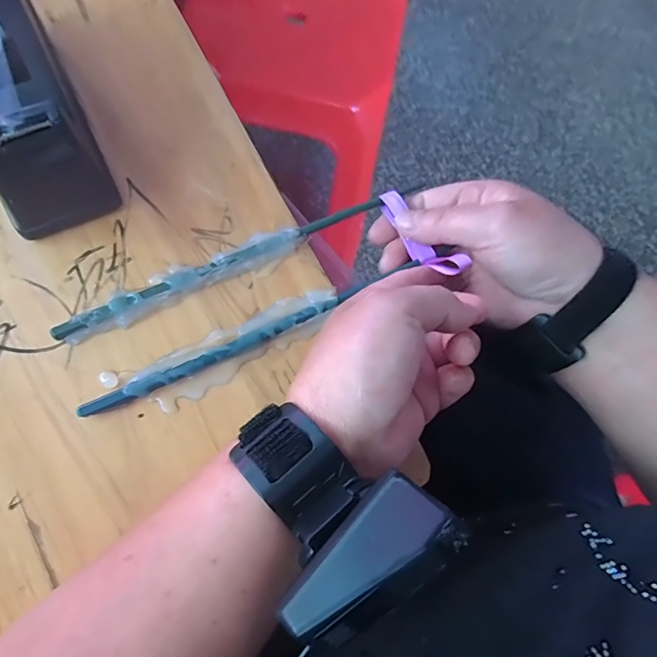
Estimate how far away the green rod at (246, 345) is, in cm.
25.2
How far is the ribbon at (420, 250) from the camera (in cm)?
26.6
